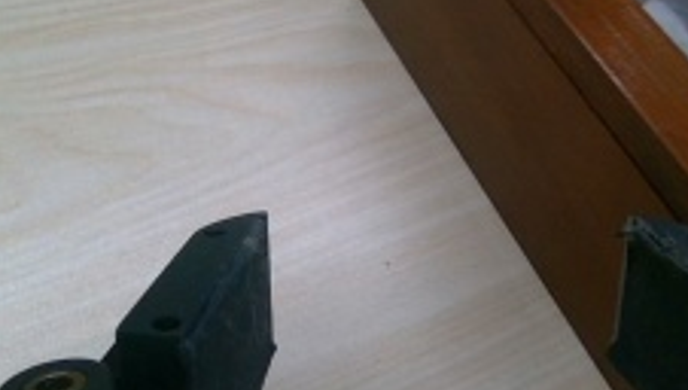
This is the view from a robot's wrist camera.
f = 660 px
<question>What's the distance to the spot at column 467, row 312 from the camera position? (in mm) Roughly is fine. Say it as you would aloud.</question>
<answer>one hundred sixty-seven millimetres</answer>
<question>What's the distance to the spot at column 77, row 220 from the camera position? (in mm) Roughly is fine. Say it as you would aloud.</question>
<answer>one hundred sixty-four millimetres</answer>
<question>What's the distance to the spot at column 668, row 163 from the camera position? (in mm) Roughly is fine. Say it as you would aloud.</question>
<answer>one hundred twenty-seven millimetres</answer>
<question>What's the distance to the spot at column 245, row 111 from the camera position? (in mm) Roughly is fine. Say it as you would aloud.</question>
<answer>one hundred ninety-three millimetres</answer>
<question>What's the distance to the spot at column 509, row 382 from the camera position? (in mm) Roughly is fine. Say it as you would aloud.</question>
<answer>one hundred fifty-seven millimetres</answer>
<question>What's the distance to the spot at column 120, row 251 from the camera position? (in mm) Roughly is fine. Say it as you would aloud.</question>
<answer>one hundred sixty-one millimetres</answer>
<question>Give the 3D distance separating the spot at column 601, row 220 and the spot at column 467, row 312. (in mm) Roughly is fine. Say it as you would aloud.</question>
<answer>forty-one millimetres</answer>
